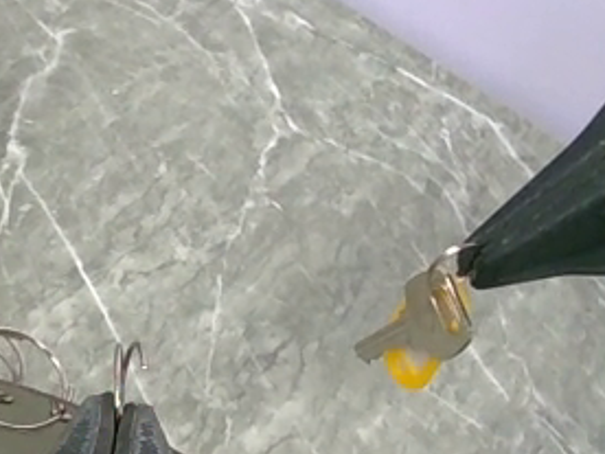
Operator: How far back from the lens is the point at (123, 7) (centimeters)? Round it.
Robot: 72 centimeters.
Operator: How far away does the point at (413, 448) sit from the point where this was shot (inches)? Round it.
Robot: 20 inches.
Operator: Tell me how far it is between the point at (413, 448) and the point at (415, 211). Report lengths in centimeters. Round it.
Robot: 20 centimeters.
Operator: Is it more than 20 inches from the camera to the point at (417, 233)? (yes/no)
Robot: Yes.
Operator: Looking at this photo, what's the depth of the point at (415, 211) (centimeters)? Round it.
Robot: 66 centimeters.
